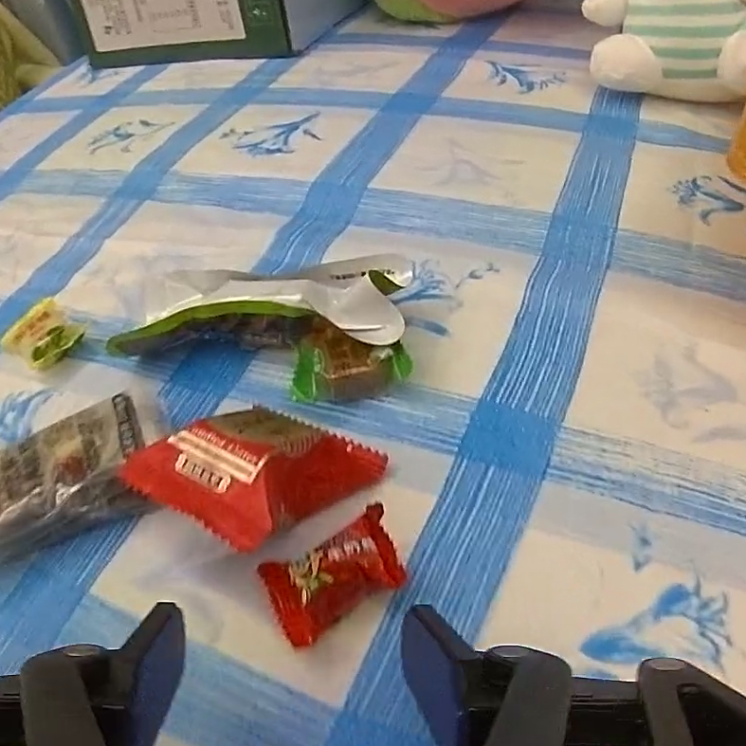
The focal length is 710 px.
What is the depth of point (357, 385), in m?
0.239
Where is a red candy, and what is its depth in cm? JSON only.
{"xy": [311, 591], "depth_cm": 18.5}
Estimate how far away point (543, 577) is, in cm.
19.0
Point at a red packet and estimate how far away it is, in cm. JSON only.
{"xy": [253, 472], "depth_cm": 18.6}
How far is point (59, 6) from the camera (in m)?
1.153
